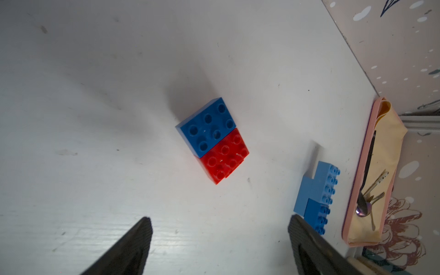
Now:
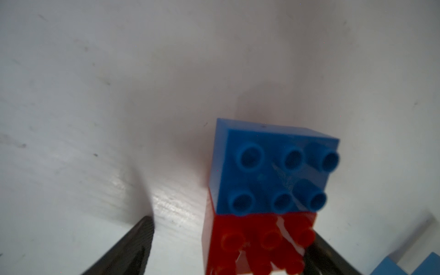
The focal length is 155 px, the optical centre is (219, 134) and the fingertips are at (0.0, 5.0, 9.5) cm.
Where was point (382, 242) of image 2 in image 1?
[297, 169]
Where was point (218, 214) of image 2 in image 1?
[200, 157]
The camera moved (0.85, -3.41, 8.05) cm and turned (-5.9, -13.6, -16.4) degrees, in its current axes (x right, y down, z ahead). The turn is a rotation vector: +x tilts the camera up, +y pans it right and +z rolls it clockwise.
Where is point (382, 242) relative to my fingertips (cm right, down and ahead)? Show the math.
Same point in image 1: (297, 169)
Lens distortion: small
Corrected for the turn = (297, 169) rotated by (5.9, 13.6, 16.4) degrees = (333, 186)
Parallax in y = 186 - 242 = -56 px
Pixels from centre = 186 - 134 = 52 px
Depth = (focal length * move down - pixels from centre * move ahead) / parallax = (155 * (-3.41) - 52 * 8.05) / (-56) = (-528.55 - 418.6) / (-56) = -947.15 / (-56) = 16.9 cm
Right of the camera ≈ 18.0 cm
Down from the camera ≈ 11.2 cm
Offset = (right, down, depth) - fingertips = (18.0, 11.2, 16.9) - (0.0, 5.0, 9.5) = (18.0, 6.2, 7.4) cm
Would the fingertips close on that exact spot? no
